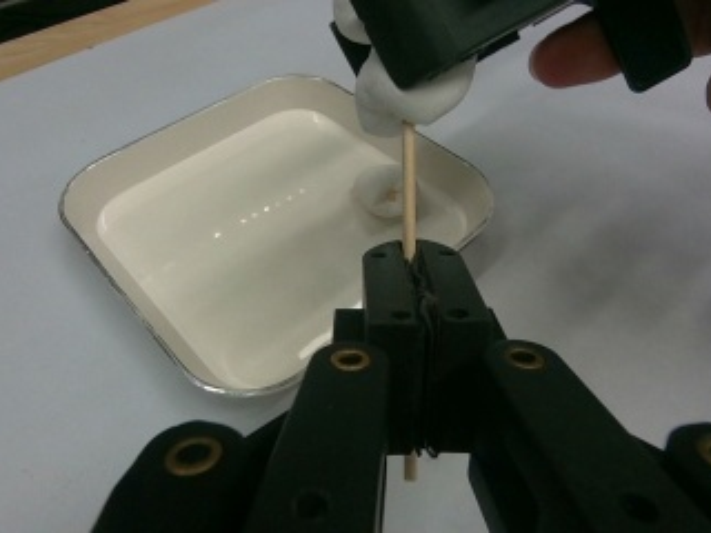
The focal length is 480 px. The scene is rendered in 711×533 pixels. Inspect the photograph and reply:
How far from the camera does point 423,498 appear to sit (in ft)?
0.503

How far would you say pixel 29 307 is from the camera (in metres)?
0.200

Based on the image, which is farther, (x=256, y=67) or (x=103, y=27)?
(x=103, y=27)

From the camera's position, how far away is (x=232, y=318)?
19.4 cm

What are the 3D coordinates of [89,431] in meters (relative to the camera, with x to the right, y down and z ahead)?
(-0.092, 0.058, 0.168)

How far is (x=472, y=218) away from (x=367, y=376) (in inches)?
6.42

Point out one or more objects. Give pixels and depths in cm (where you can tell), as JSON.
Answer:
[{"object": "thin wooden skewer", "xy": [407, 187]}, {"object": "tray", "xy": [116, 167], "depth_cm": 23.2}]

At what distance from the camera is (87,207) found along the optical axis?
0.729 ft

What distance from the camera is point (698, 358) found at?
18.2cm

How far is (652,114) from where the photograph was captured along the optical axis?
10.94 inches

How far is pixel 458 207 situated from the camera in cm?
22.8

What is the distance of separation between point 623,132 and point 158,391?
0.269 metres

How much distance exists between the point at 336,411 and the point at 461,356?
26 mm

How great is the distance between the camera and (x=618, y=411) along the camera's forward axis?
0.170 meters

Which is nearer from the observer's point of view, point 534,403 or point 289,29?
point 534,403

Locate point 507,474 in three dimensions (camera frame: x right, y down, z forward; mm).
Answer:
(21, 29, 66)

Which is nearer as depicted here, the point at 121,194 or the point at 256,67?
the point at 121,194

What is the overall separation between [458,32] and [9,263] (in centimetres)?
21.4
